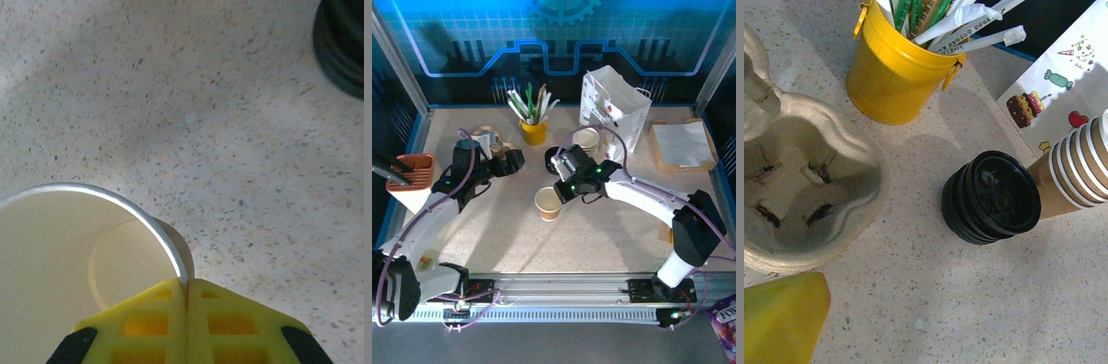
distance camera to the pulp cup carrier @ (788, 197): 21 centimetres
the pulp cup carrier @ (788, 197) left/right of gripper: left
